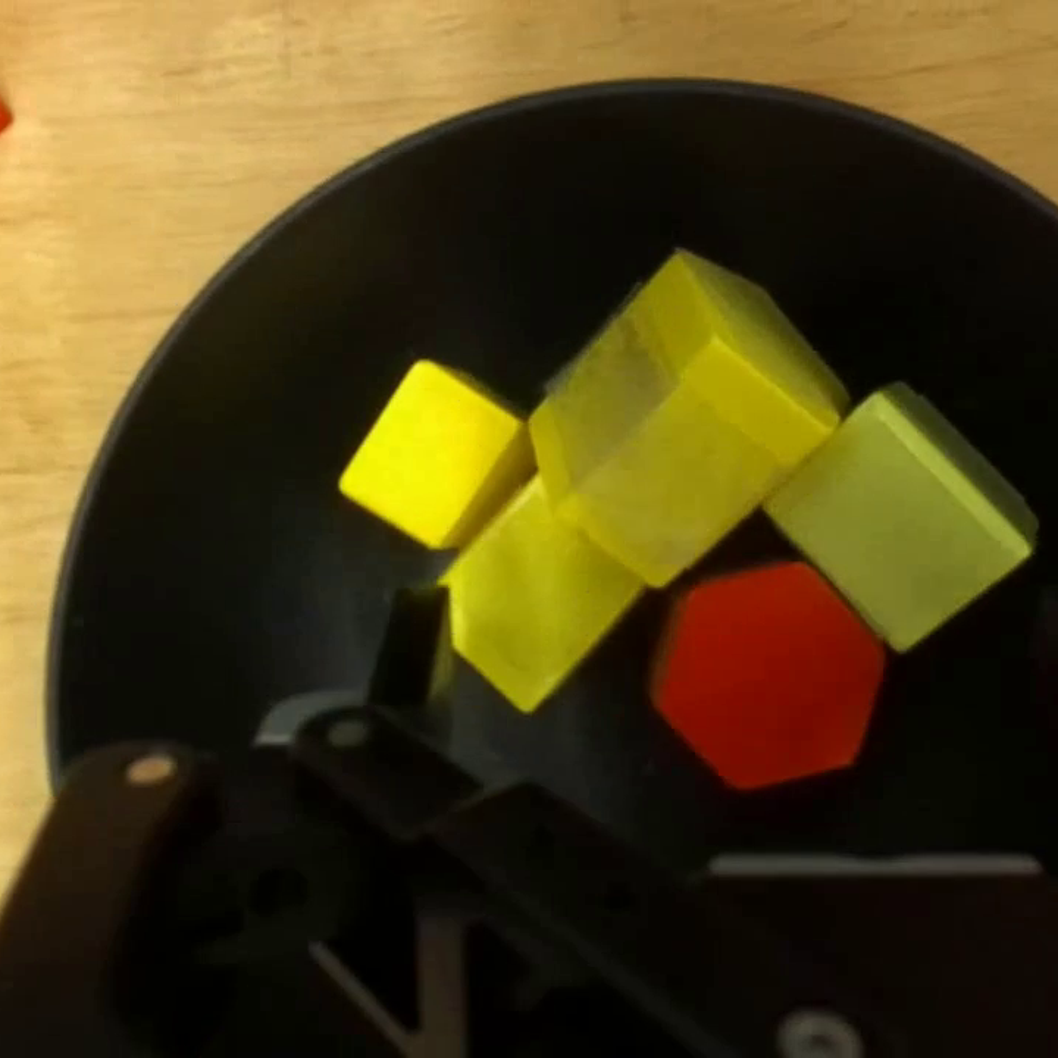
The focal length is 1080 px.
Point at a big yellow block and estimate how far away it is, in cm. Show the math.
Location: (897, 509)
Opposite edges: (831, 438), (978, 595)
Span in the image = √((978 − 831)² + (595 − 438)²) = 215 px
Real span ≈ 3.3 cm
Distance from the camera = focal length × real span ÷ span in the image = 1080 × 3.3 ÷ 215 = 16.6 cm
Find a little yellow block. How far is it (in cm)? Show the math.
Location: (440, 468)
Opposite edges: (401, 529), (487, 394)
Span in the image = √((487 − 401)² + (529 − 394)²) = 160 px
Real span ≈ 2.8 cm
Distance from the camera = focal length × real span ÷ span in the image = 1080 × 2.8 ÷ 160 = 18.9 cm
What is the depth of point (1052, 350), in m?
0.167
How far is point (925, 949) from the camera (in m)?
0.086
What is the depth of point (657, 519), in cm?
16.7
